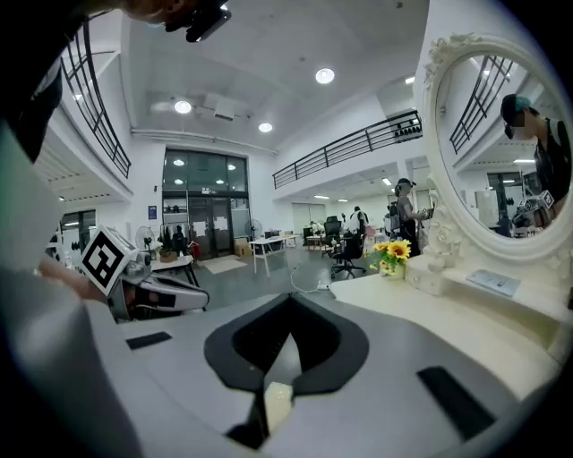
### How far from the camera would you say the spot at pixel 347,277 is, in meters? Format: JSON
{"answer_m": 2.20}

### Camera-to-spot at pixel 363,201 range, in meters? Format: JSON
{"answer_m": 5.12}

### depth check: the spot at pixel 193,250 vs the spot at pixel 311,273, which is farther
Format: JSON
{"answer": "spot at pixel 193,250"}

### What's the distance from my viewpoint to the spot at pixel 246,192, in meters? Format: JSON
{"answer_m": 5.72}

